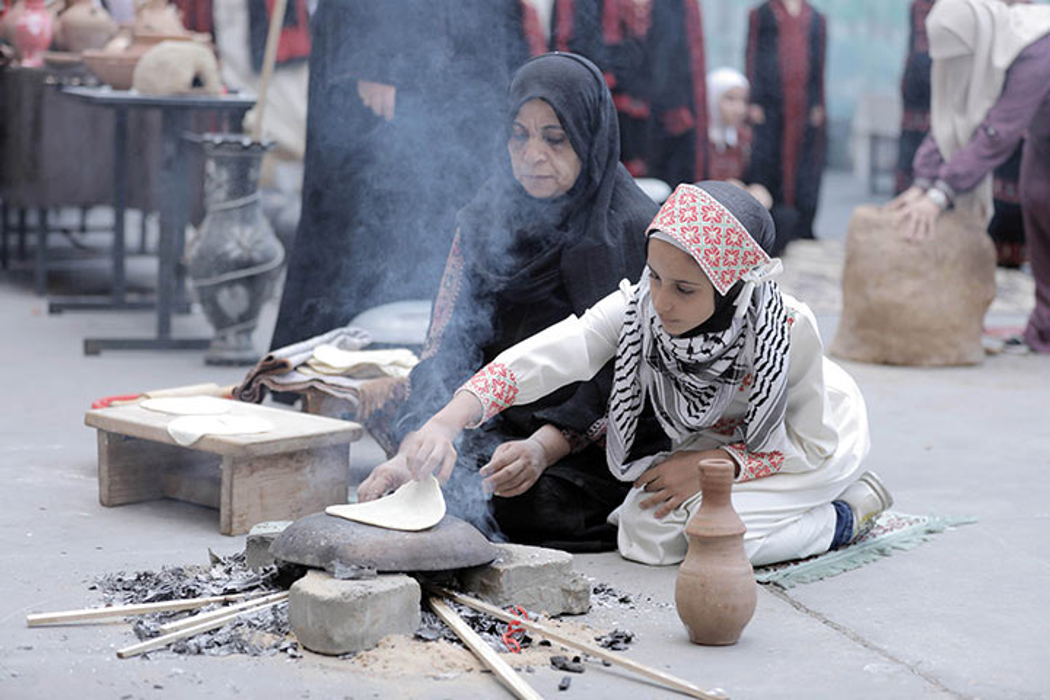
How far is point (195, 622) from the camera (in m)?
2.910
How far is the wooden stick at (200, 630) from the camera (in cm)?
266.8
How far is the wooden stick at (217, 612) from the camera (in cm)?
274.8
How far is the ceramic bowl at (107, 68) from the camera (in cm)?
643.0
